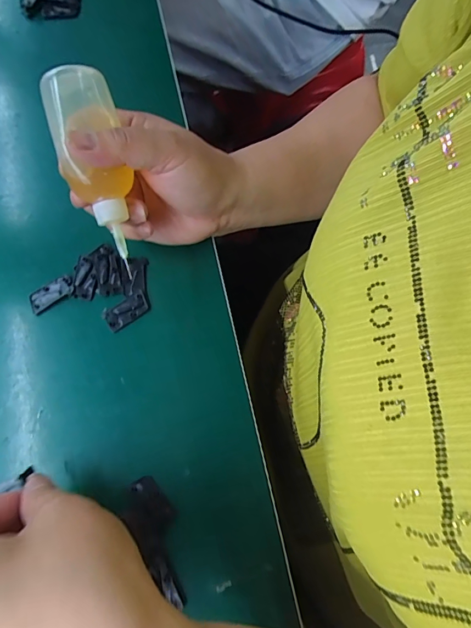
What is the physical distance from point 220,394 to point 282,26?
0.569 metres

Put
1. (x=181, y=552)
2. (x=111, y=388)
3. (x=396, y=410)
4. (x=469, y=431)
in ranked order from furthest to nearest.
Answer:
(x=111, y=388) → (x=181, y=552) → (x=396, y=410) → (x=469, y=431)

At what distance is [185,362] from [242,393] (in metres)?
0.047

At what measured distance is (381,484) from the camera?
0.169 m

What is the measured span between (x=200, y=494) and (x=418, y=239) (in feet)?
0.677

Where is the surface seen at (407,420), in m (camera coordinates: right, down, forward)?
(0.072, 0.044, 0.170)

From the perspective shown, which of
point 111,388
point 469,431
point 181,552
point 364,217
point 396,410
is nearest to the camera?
point 469,431

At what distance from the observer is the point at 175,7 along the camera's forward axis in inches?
22.38

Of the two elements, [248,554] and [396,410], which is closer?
[396,410]

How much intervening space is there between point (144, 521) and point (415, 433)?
0.601 feet

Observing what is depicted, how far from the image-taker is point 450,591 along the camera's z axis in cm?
14.7

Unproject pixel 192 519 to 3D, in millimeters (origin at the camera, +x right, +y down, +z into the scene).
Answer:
(-28, 134, 265)

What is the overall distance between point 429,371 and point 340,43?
2.141 ft

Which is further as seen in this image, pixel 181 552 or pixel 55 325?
pixel 55 325

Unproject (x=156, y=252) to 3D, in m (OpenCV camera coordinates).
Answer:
(-0.061, -0.048, 0.316)

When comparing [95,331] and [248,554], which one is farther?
[95,331]

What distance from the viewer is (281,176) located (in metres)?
0.307

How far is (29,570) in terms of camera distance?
15.8 centimetres

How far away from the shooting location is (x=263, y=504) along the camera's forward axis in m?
0.271

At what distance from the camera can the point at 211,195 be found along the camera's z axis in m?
0.274

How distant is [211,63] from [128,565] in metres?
0.636

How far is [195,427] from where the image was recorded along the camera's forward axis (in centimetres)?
28.4

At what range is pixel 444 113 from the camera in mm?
195
